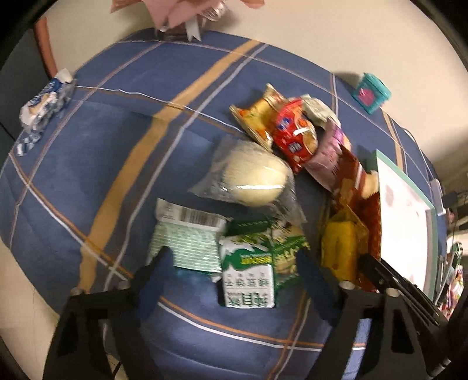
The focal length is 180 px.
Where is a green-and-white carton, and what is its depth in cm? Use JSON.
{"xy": [249, 278], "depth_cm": 12.6}
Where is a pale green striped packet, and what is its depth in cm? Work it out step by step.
Location: (187, 243)
Opposite edges: (183, 268), (191, 208)
Size in the image = √((191 − 183)² + (268 − 208)²) = 61 px
Physical size ≈ 5.0 cm
Depth = focal length × physical size ÷ size in the image = 180 × 5.0 ÷ 61 = 14.8 cm
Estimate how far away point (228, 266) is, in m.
0.132
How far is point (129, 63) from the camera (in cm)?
24.9
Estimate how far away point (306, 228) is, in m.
0.186
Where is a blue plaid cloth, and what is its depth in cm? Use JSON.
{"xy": [88, 175], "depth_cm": 16.3}
